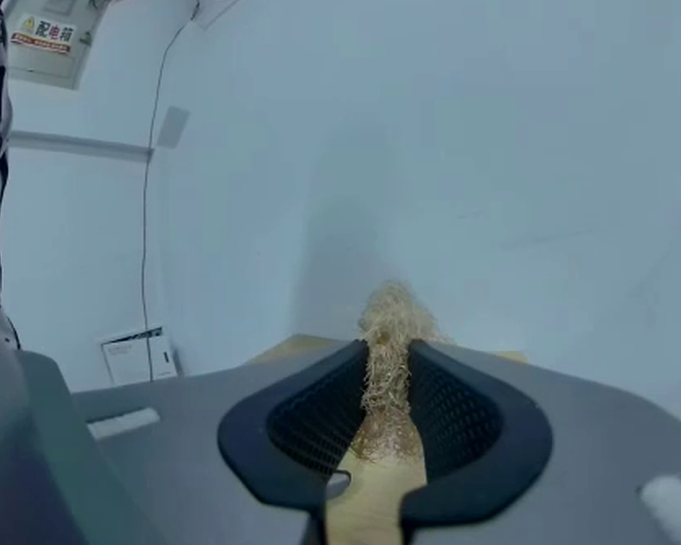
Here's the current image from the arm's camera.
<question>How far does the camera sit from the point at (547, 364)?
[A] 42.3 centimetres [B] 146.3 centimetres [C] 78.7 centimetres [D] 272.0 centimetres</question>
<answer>[A]</answer>
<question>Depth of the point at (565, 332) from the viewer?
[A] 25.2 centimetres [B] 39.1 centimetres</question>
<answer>[B]</answer>
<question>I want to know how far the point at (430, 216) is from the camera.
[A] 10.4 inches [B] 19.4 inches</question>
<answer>[B]</answer>
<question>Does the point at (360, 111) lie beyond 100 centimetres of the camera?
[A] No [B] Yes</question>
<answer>[A]</answer>
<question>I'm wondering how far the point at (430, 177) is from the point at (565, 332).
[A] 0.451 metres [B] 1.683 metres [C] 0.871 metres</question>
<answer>[A]</answer>
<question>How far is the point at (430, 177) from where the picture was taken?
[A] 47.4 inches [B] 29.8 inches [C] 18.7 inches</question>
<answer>[C]</answer>
